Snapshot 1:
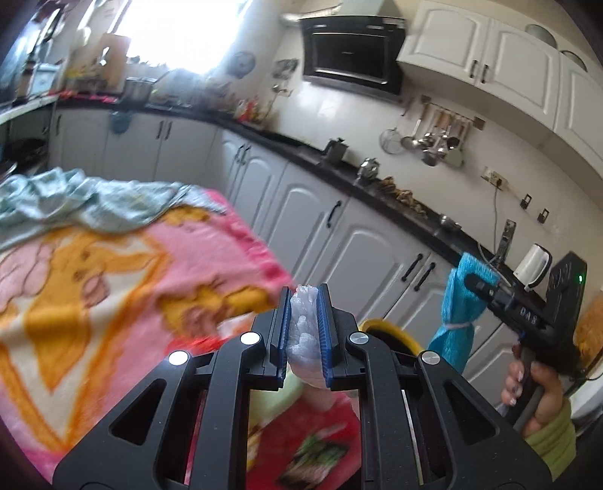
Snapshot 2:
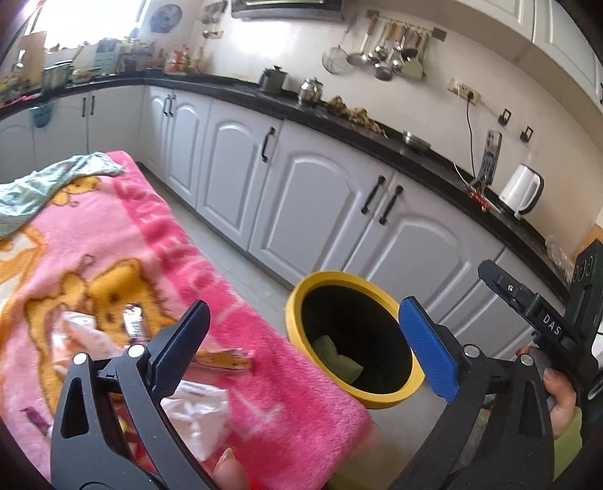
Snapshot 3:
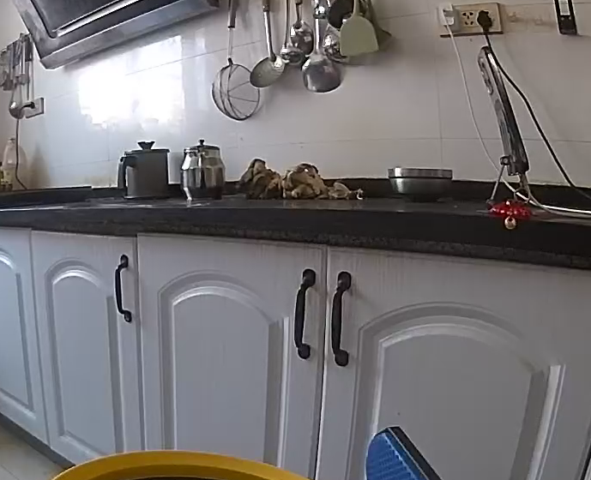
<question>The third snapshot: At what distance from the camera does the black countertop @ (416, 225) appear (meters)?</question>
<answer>0.63 m</answer>
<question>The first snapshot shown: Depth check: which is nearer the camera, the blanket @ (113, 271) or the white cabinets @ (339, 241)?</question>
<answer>the blanket</answer>
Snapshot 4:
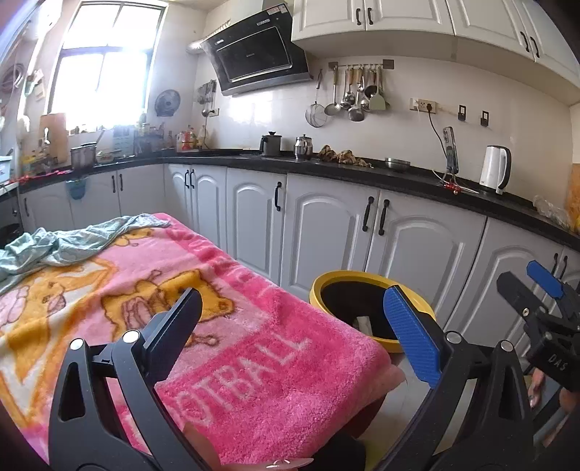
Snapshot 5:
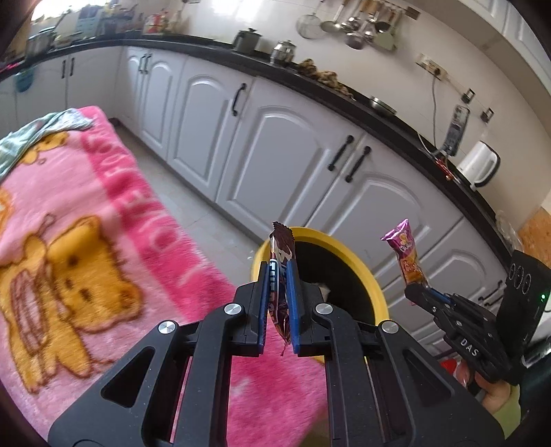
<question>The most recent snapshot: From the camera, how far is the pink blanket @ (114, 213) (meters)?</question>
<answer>0.21 m</answer>
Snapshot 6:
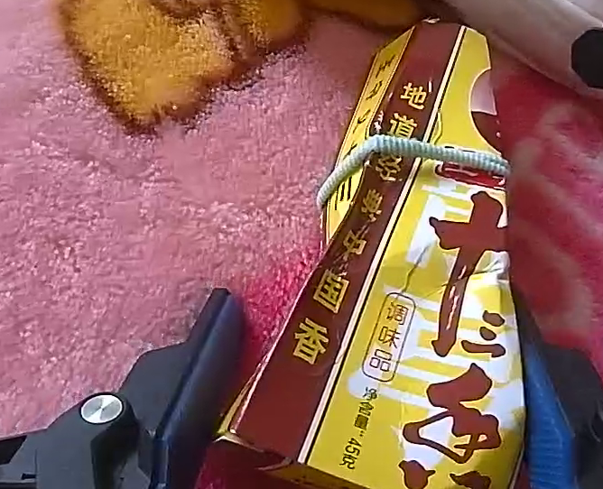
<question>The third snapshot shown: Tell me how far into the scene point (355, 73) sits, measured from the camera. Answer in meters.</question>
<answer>1.28 m</answer>
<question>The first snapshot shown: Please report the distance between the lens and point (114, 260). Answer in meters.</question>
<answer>0.31 m</answer>
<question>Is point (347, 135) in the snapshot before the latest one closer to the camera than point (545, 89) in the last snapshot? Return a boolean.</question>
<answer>false</answer>
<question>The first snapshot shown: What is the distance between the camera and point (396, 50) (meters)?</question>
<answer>0.94 m</answer>
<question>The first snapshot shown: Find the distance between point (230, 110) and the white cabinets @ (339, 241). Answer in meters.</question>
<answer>1.74 m</answer>
